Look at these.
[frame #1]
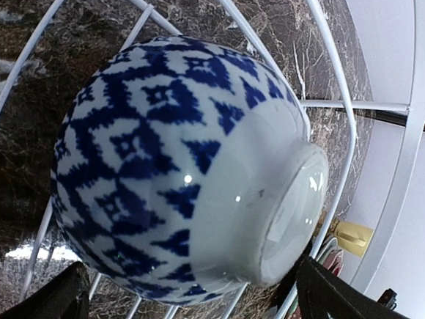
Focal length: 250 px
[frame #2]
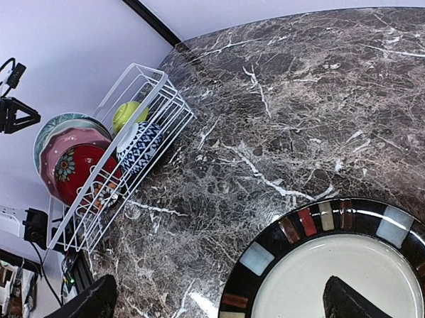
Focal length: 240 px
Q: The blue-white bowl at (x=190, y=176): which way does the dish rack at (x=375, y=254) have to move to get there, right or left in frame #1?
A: left
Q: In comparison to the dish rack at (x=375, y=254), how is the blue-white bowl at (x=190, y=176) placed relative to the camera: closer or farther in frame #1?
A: closer
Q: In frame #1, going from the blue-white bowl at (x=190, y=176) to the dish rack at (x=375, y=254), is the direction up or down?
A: down
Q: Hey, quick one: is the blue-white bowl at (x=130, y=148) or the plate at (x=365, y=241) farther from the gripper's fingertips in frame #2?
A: blue-white bowl
